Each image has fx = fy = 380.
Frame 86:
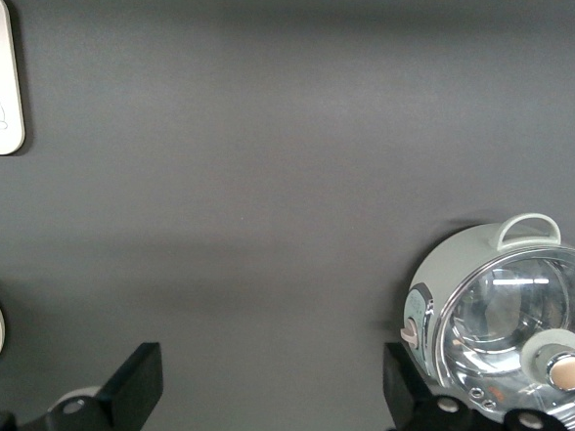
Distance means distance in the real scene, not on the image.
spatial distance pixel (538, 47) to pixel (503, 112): 8.9 cm.
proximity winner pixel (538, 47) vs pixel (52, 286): Pixel (538, 47).
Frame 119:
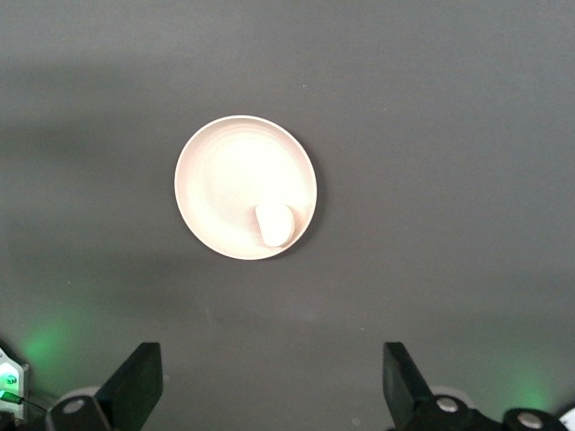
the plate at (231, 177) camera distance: 52.5 cm.
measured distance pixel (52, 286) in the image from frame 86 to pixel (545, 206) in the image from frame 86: 74.8 cm.
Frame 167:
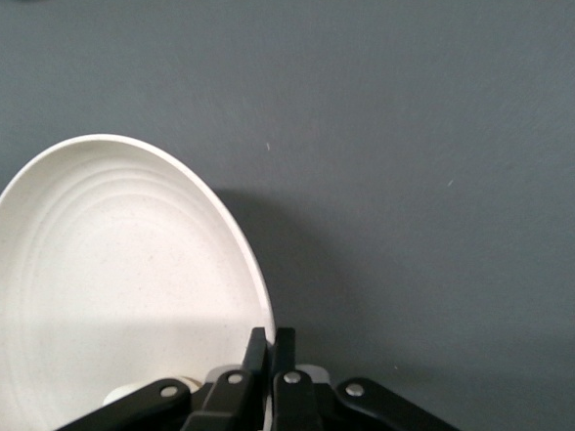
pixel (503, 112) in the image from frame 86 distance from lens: 50.9 cm.
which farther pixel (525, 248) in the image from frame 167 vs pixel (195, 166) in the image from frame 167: Pixel (195, 166) in the image from frame 167.
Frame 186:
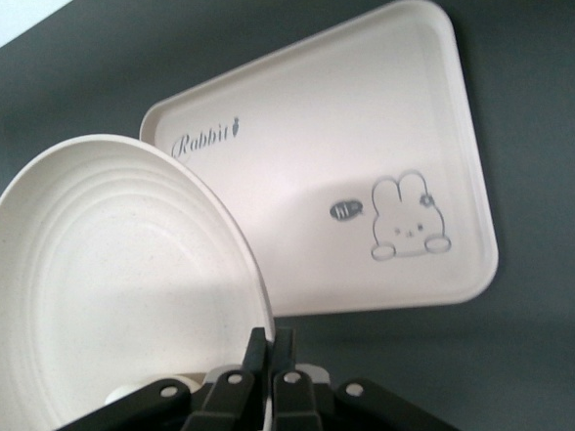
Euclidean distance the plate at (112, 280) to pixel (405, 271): 19.6 cm.
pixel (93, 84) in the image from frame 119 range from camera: 52.6 cm.
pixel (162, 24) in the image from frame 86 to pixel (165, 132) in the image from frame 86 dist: 14.2 cm.
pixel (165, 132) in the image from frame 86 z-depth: 53.4 cm.
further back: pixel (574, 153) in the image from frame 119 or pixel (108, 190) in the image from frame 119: Pixel (108, 190) in the image from frame 119.
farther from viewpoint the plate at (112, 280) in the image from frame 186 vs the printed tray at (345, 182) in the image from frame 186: The printed tray.
